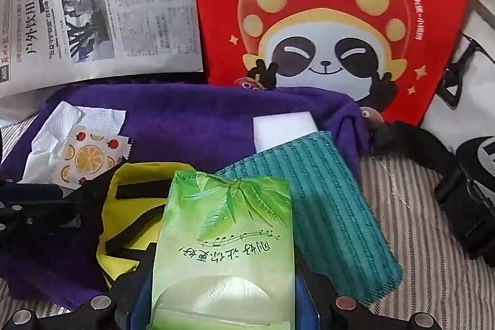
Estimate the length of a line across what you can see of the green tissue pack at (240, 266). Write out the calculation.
Actual size ≈ 5.1 cm
Opposite edges: (154, 260), (294, 271)
Apparent size = √((294 - 154)² + (271 - 260)²) = 140 px
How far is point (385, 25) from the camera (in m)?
0.17
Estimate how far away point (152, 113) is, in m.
0.28
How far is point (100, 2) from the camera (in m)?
0.21
